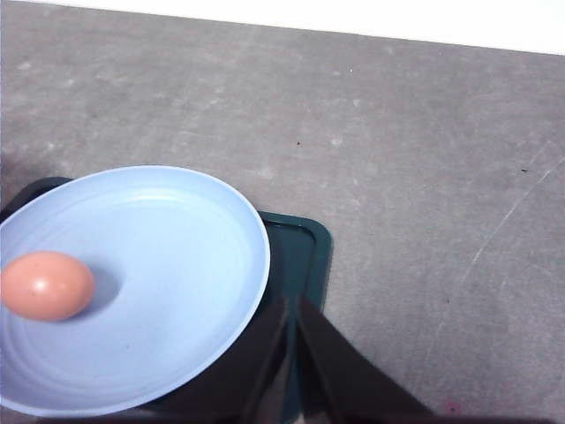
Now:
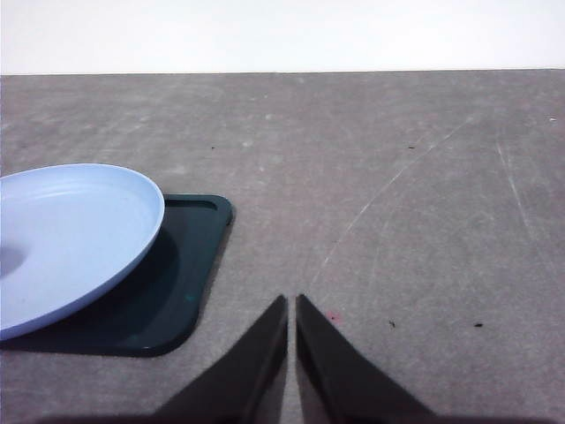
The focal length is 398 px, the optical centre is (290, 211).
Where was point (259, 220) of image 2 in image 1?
[359, 257]
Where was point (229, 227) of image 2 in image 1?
[328, 264]
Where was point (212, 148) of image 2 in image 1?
[298, 144]
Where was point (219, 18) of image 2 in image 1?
out of view
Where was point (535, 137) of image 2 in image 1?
out of view
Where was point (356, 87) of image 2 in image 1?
[453, 67]
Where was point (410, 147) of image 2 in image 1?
[523, 170]
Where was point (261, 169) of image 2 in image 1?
[355, 181]
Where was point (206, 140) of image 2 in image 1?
[290, 130]
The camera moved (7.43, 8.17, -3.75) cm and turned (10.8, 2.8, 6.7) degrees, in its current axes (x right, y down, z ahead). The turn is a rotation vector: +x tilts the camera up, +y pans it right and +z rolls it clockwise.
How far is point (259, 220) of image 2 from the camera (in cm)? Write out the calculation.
Same point in image 1: (359, 257)
Lens distortion: small
With the camera's turn undone = (359, 257) rotated by (-10.8, -2.8, -6.7) degrees = (351, 327)
Disparity in y = 327 − 220 = 107 px
Pixels from centre = 327 − 211 = 116 px
Depth = (focal length × move down − pixels from centre × move ahead) ÷ disparity = (398 × 8.17 − 116 × (-3.75)) ÷ 107 = (3251.66 − (-435)) ÷ 107 = 3686.66 ÷ 107 = 34.5 cm
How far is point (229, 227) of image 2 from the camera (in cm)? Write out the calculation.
Same point in image 1: (328, 264)
Lens distortion: small
With the camera's turn undone = (328, 264) rotated by (-10.8, -2.8, -6.7) degrees = (320, 339)
Disparity in y = 339 − 227 = 112 px
Pixels from centre = 339 − 211 = 128 px
Depth = (focal length × move down − pixels from centre × move ahead) ÷ disparity = (398 × 8.17 − 128 × (-3.75)) ÷ 112 = (3251.66 − (-480)) ÷ 112 = 3731.66 ÷ 112 = 33.3 cm
